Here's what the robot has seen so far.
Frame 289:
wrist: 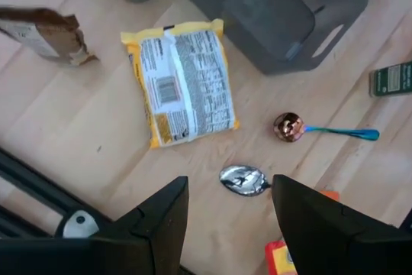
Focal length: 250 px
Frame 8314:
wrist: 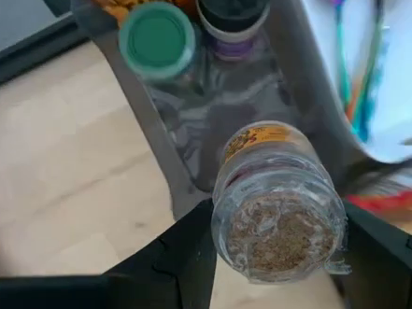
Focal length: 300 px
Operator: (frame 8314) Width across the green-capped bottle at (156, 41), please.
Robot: My estimate is 1.8 inches.
